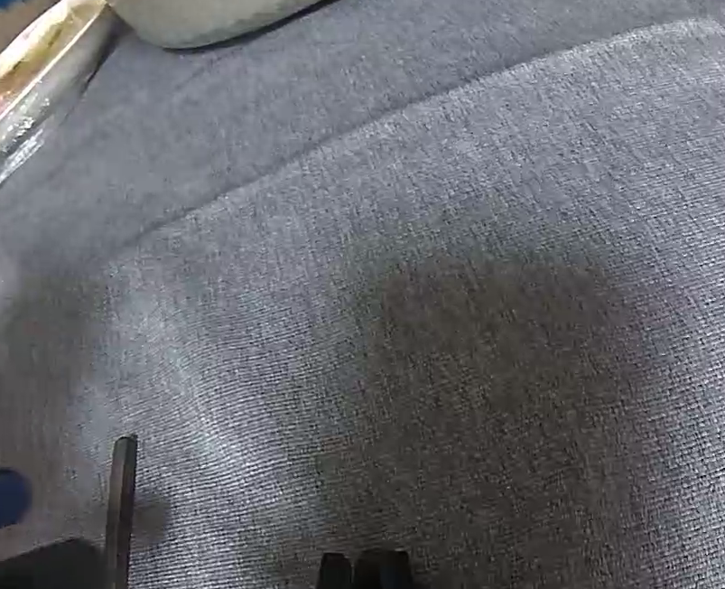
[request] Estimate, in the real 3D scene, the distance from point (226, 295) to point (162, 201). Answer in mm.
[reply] Approx. 67 mm
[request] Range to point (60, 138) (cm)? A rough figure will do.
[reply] Approx. 29 cm
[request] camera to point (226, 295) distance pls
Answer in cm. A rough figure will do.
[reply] Approx. 17 cm
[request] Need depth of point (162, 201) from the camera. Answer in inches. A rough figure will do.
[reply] Approx. 8 in
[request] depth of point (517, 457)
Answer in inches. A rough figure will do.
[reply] Approx. 5 in
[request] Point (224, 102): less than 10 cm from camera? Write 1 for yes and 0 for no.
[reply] 0
